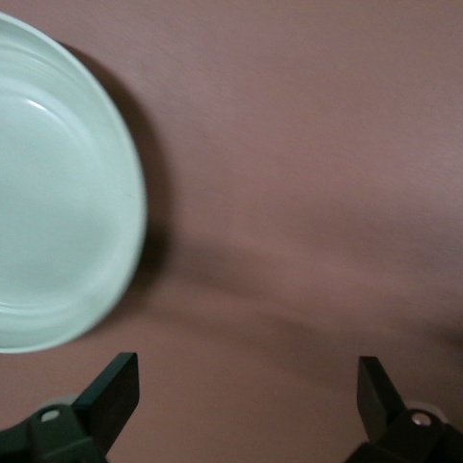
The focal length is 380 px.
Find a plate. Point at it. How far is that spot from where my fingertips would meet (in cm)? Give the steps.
Where the fingertips would meet: pixel (248, 377), depth ≈ 16.4 cm
Plate: pixel (39, 193), depth ≈ 23.4 cm
Forward = object depth − fingertip depth = 23.4 − 16.4 = 7.0 cm
Right of the fingertips ≈ -13.6 cm
Down from the fingertips ≈ -8.9 cm
Straight-line distance = √(forward² + right² + down²) = √(7.0² + (-13.6)² + (-8.9)²) = 17.7 cm
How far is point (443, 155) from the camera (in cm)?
21.8
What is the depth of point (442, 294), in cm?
23.6
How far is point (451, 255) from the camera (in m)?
0.230
